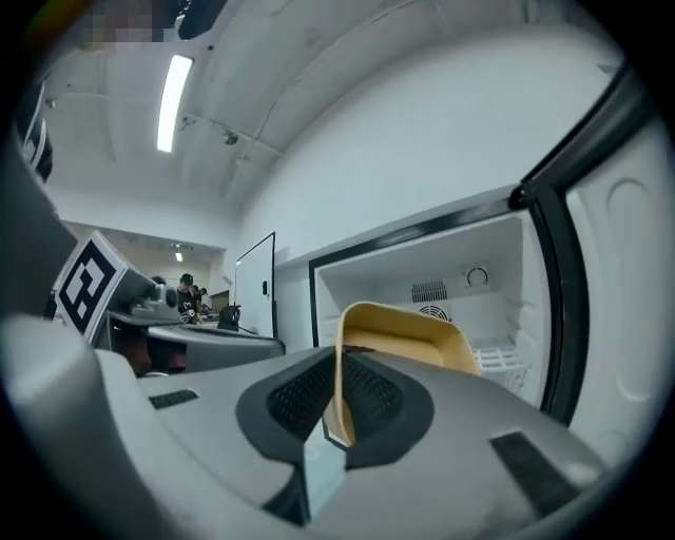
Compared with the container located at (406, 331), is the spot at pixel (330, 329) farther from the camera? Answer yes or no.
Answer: yes
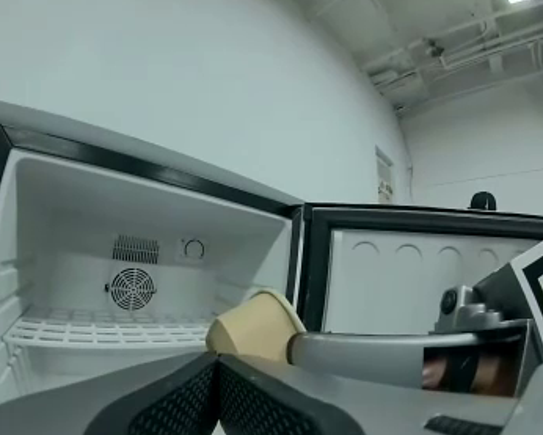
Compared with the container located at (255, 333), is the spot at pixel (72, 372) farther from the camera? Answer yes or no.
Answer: yes
